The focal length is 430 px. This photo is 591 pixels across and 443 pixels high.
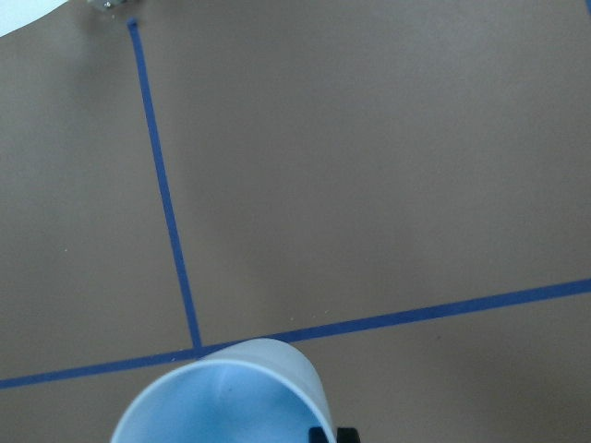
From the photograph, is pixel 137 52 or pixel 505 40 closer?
pixel 505 40

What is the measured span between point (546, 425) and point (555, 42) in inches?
11.66

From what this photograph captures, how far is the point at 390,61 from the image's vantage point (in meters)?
0.370

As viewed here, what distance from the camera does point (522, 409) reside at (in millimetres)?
327

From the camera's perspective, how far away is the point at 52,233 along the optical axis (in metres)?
0.463

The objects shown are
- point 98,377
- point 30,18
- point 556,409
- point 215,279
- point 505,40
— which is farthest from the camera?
point 30,18

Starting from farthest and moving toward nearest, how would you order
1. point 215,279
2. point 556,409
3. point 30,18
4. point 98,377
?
point 30,18 → point 98,377 → point 215,279 → point 556,409

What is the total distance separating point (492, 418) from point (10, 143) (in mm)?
561

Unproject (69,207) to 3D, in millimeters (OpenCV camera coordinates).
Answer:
(-244, -14, 459)

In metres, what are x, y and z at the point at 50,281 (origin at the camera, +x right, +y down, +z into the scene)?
(-0.266, 0.066, 0.461)

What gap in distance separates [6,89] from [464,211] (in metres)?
0.516

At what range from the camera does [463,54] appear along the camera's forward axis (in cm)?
35.3

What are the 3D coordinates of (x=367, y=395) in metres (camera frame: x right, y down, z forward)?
(0.061, 0.149, 0.360)

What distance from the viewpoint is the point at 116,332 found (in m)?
0.433

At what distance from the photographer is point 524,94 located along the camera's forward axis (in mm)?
338

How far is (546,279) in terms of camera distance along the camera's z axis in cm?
32.7

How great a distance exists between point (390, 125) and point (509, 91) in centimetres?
9.6

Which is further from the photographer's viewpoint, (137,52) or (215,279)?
(137,52)

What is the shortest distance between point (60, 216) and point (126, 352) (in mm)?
164

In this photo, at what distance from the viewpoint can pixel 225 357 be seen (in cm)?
21.5

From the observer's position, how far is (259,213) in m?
0.397

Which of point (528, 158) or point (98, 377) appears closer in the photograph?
point (528, 158)

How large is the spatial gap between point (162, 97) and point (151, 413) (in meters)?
0.334
